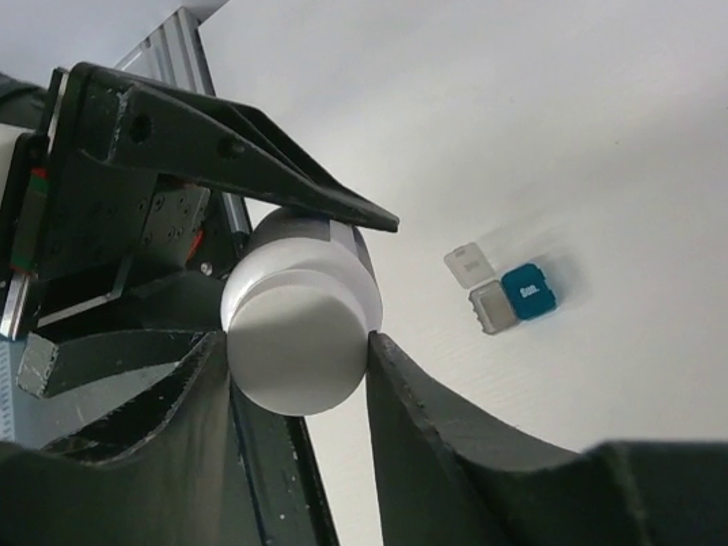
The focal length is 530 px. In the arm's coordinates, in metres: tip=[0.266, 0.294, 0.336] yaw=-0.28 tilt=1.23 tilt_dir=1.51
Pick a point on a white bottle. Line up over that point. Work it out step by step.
White bottle: at (300, 307)
Spot straight below the gripper: (300, 343)
Error right in the picture: about 0.007 m
Error up in the picture: about 0.007 m
Picture right, in the arm's axes = (cos(yaw), sin(yaw)) = (cos(-0.28), sin(-0.28)) = (0.961, -0.276)
Picture up, in the arm's axes = (-sin(yaw), cos(yaw)) = (0.276, 0.961)
Move = error right * picture right + error up * picture up = 0.007 * (0.961, -0.276) + 0.007 * (0.276, 0.961) = (0.009, 0.005) m
Target = tip + move = (0.266, 0.294) + (0.009, 0.005) = (0.275, 0.299) m
Length of the move = sqrt(0.009^2 + 0.005^2) = 0.010 m
Lined up before the move (within 0.02 m)? 0.010 < 0.02, so yes
